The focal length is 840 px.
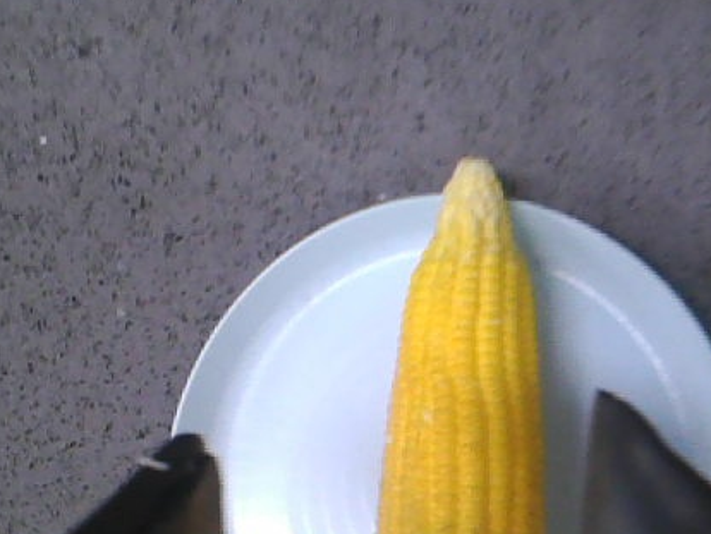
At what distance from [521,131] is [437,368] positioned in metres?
0.104

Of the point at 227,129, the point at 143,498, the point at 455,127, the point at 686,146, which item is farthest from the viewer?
the point at 227,129

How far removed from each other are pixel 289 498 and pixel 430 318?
84 mm

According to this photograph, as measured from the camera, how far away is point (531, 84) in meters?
0.310

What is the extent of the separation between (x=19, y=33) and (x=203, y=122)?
0.097 metres

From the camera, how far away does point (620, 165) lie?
29.5cm

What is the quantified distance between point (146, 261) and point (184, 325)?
0.030 m

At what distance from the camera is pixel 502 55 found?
315 millimetres

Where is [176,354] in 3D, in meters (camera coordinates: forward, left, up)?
(0.315, 0.066, -0.032)

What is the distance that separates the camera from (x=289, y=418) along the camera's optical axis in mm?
295

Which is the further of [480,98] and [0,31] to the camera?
[0,31]

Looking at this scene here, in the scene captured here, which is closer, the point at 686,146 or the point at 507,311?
the point at 507,311

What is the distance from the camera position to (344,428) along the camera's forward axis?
0.291m

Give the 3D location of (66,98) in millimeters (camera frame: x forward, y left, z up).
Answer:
(354, 119, 69)

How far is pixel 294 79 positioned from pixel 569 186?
11.5 cm

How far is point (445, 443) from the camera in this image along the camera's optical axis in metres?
0.243

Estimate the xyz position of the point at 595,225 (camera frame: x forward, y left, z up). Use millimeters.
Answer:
(292, -84, 14)

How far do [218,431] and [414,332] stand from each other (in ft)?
0.267

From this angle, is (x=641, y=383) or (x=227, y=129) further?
(x=227, y=129)

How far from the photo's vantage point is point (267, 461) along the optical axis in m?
0.293

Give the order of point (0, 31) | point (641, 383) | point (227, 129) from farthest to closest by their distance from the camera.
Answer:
point (0, 31)
point (227, 129)
point (641, 383)

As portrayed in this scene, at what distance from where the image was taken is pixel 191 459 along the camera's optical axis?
0.118 metres

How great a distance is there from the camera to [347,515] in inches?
11.16
